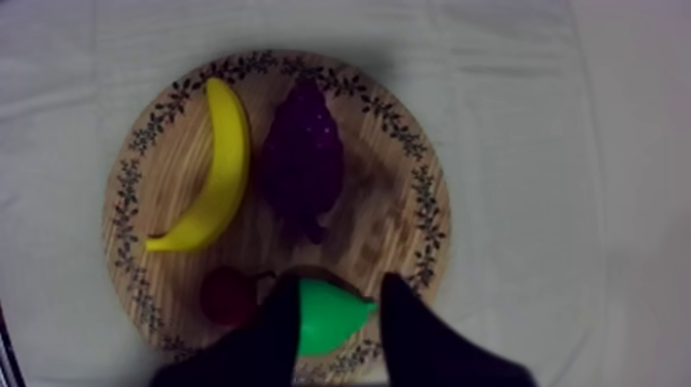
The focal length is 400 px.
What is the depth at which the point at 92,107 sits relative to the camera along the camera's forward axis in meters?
0.29

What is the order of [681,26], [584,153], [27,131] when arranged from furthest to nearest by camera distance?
1. [681,26]
2. [584,153]
3. [27,131]

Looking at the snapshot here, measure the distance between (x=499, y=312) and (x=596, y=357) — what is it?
7.88 inches

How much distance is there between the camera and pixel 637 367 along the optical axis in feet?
1.28

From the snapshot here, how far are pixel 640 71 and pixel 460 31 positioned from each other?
0.28 meters

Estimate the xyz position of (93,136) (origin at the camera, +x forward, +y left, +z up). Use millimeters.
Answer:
(289, 228, 50)

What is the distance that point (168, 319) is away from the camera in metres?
0.30

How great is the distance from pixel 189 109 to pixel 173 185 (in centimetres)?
6.4

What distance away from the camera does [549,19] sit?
15.63 inches

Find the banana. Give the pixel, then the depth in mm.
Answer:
(216, 175), 287 mm

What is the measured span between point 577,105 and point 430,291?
0.902 ft

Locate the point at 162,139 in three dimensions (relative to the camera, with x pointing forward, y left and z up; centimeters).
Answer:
(30.1, 16.0, 4.5)

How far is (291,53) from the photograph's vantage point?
326 mm

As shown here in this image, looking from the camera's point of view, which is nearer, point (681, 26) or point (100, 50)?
point (100, 50)

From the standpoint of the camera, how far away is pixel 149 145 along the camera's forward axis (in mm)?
297

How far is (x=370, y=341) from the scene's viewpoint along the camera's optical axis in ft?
1.13

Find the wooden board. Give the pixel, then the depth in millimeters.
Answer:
[396, 221], 354 millimeters

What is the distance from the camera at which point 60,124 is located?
28.0 cm
